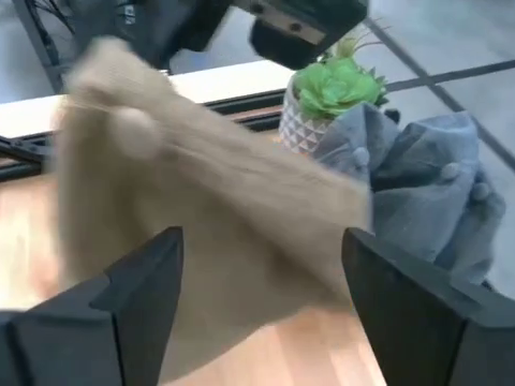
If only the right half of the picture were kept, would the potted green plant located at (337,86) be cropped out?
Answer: no
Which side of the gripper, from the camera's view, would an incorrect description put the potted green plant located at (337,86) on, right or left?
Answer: left
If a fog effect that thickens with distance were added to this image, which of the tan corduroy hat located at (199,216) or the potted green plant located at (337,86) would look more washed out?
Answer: the potted green plant
